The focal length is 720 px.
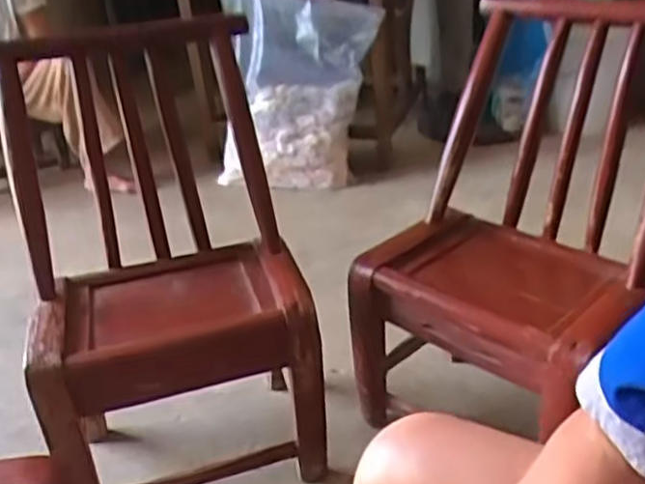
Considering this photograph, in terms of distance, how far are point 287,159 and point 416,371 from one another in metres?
1.033

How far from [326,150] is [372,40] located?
13.27 inches

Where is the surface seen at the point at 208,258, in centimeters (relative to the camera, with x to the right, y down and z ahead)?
(-18.6, 2.7, 117.6)

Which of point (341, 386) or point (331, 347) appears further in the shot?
point (331, 347)

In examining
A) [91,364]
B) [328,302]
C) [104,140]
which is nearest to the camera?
[91,364]

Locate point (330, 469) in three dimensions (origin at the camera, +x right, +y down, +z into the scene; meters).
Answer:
(0.013, 0.353, 1.113)

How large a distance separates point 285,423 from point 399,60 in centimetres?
130.9

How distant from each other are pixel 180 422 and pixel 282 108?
3.459 ft

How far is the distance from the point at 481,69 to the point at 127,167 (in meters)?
1.539

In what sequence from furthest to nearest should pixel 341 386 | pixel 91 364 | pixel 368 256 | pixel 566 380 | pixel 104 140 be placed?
pixel 104 140 → pixel 341 386 → pixel 368 256 → pixel 91 364 → pixel 566 380

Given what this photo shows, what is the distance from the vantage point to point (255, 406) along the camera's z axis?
129.9 cm

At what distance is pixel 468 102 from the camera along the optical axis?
1109 mm

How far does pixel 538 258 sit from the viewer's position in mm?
1095

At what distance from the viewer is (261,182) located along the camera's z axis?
0.968 meters

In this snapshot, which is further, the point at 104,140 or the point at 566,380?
the point at 104,140

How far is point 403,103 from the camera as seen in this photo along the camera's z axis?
2.340 metres

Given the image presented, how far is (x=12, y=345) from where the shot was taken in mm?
1588

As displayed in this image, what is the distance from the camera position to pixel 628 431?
1.099ft

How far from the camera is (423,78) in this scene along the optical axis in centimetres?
237.3

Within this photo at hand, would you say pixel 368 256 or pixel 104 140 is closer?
pixel 368 256

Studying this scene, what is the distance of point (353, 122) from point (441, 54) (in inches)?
19.74

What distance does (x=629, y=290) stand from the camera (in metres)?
0.914

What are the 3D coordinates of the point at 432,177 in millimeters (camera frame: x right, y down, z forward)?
(353, -208, 2305)
